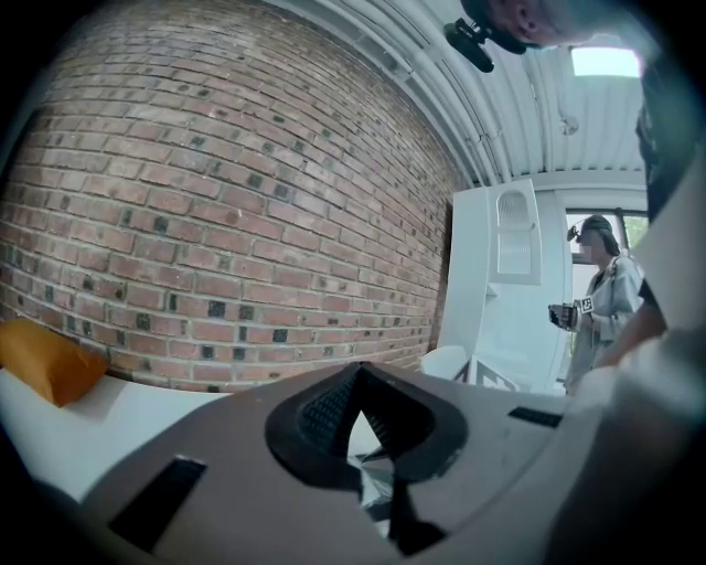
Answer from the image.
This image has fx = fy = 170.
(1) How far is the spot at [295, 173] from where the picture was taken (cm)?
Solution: approximately 43.7 cm
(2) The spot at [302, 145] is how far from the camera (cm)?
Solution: approximately 43.6 cm
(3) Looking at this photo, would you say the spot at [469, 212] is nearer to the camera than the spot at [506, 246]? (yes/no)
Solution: no
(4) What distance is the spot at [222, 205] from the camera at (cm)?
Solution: approximately 33.0 cm
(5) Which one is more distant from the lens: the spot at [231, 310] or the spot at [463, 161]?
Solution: the spot at [463, 161]
